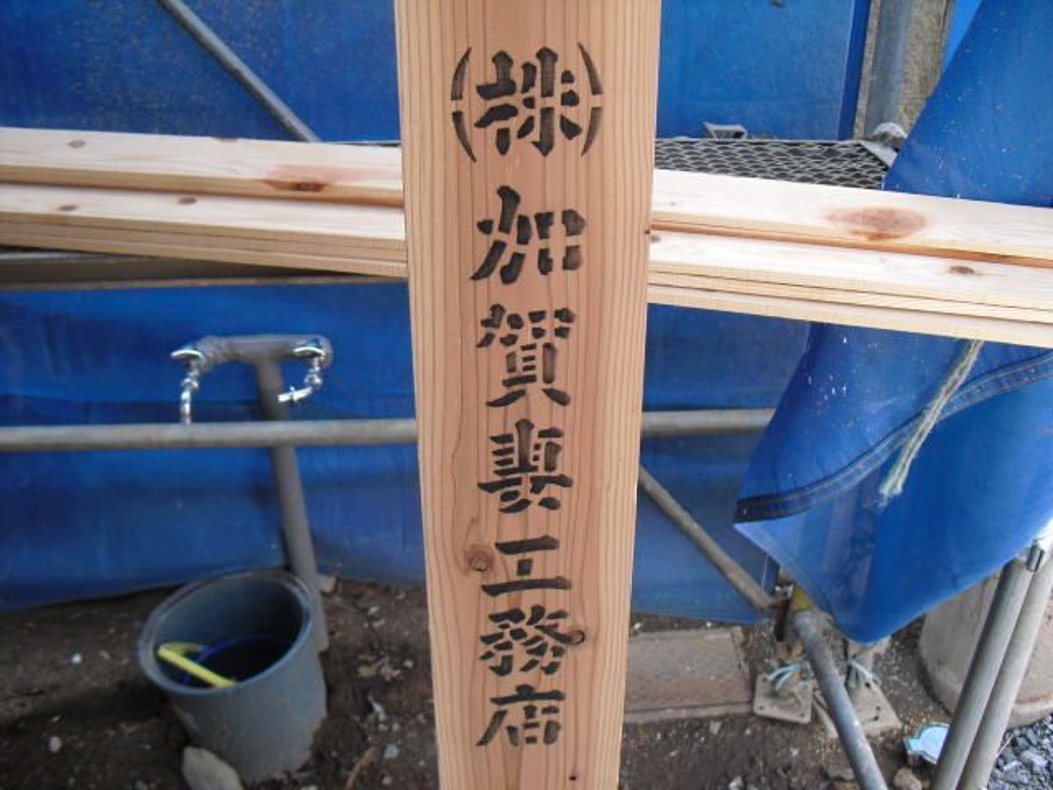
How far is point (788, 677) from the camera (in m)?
2.18
